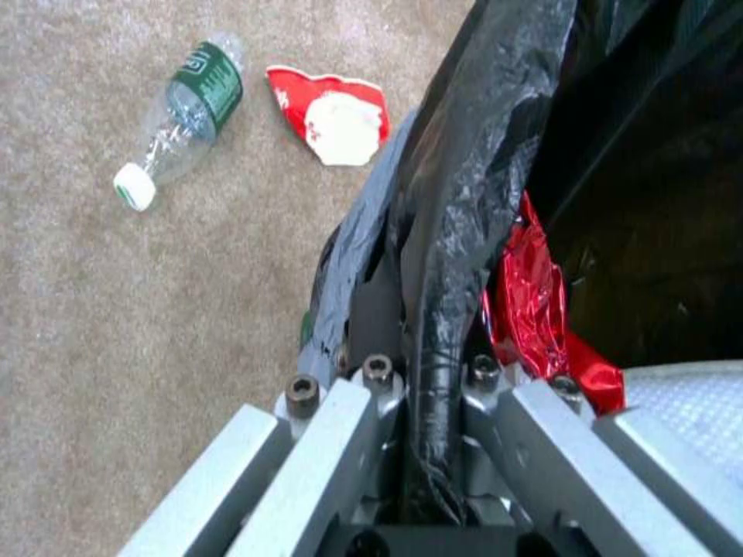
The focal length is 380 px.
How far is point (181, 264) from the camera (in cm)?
38.5
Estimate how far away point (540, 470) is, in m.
0.07
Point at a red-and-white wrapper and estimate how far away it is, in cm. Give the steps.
Pixel: (337, 113)
Edge pixels: (318, 154), (332, 75)
Size in the image = √((332 - 318)² + (154 - 75)²) = 80 px
Real size ≈ 10.3 cm
Distance = focal length · real size / size in the image = 380 · 10.3 / 80 = 48.9 cm
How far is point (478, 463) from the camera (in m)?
0.10
